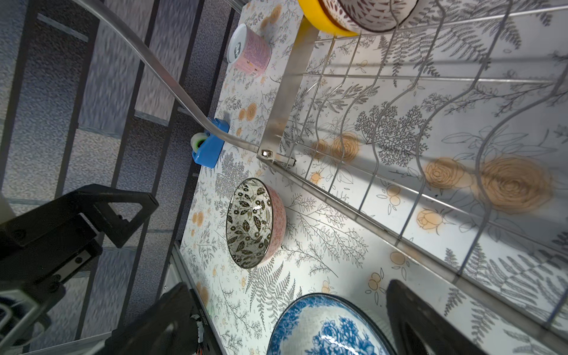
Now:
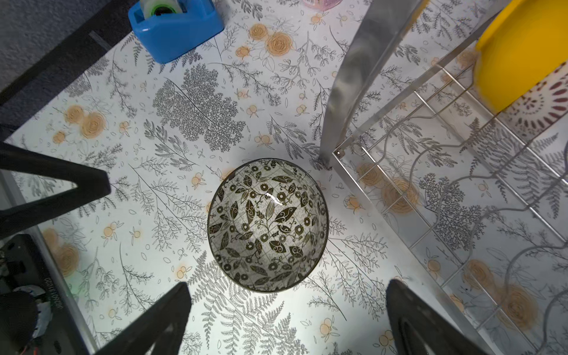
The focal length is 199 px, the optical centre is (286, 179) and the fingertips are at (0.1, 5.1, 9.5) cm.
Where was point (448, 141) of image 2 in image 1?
[366, 75]
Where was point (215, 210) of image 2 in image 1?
[229, 229]
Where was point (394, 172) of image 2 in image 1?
[333, 134]
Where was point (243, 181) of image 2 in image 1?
[241, 205]
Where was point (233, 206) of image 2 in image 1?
[244, 223]
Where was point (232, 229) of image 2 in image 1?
[247, 239]
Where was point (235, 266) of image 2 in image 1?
[246, 259]
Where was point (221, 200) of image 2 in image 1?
[231, 222]
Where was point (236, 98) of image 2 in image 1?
[242, 159]
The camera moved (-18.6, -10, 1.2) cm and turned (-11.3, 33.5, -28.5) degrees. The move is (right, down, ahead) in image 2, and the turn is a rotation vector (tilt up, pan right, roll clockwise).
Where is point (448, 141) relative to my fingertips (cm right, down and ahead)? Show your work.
Match in image 1: (366, 75)
Lens distortion: small
Without the rotation = (366, 75) rotated by (11.3, -33.5, 28.5) degrees = (300, 61)
Disparity in x = 300 - 448 = -148 px
Pixels from centre = 300 - 286 = 14 px
Depth = (focal length * move right - pixels from centre * move ahead) / disparity = (199 * (-18.6) - 14 * 1.2) / (-148) = (-3701.4 - 16.8) / (-148) = -3718.2 / (-148) = 25.1 cm
Right of the camera ≈ 20.5 cm
Down from the camera ≈ -4.4 cm
From the fingertips = (right, down, depth) - fingertips = (20.5, -4.4, 25.1) - (0.1, 5.1, 9.5) = (20.4, -9.5, 15.6) cm
Between the fingers? no
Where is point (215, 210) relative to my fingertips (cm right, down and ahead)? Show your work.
Match in image 1: (229, 229)
Lens distortion: small
Without the rotation = (229, 229) rotated by (11.3, -33.5, 28.5) degrees = (43, 116)
Disparity in x = 43 - 215 = -172 px
Pixels from centre = 43 - 286 = -243 px
Depth = (focal length * move right - pixels from centre * move ahead) / disparity = (199 * (-18.6) - (-243) * 1.2) / (-172) = (-3701.4 - (-291.6)) / (-172) = -3409.8 / (-172) = 19.8 cm
Right of the camera ≈ -7.1 cm
Down from the camera ≈ 2.9 cm
From the fingertips = (right, down, depth) - fingertips = (-7.1, 2.9, 19.8) - (0.1, 5.1, 9.5) = (-7.2, -2.2, 10.3) cm
Between the fingers? no
